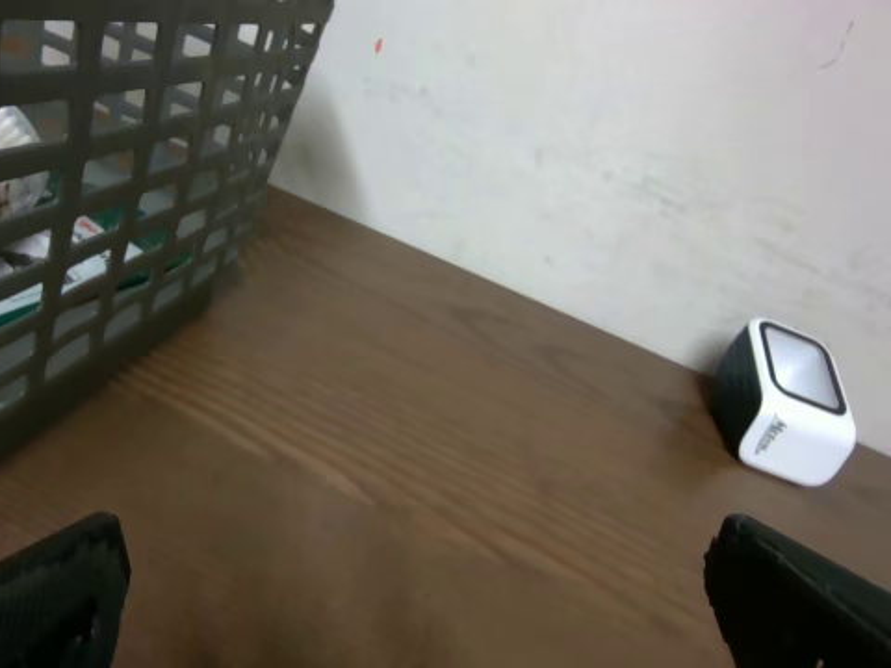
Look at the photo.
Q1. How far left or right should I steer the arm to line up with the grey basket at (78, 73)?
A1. left by 10.2 cm

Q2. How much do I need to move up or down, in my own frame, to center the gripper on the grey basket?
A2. up by 6.4 cm

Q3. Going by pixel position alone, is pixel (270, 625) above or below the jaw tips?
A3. below

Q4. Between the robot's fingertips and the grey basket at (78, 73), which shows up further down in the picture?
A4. the robot's fingertips

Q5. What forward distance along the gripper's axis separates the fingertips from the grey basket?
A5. about 12.6 cm

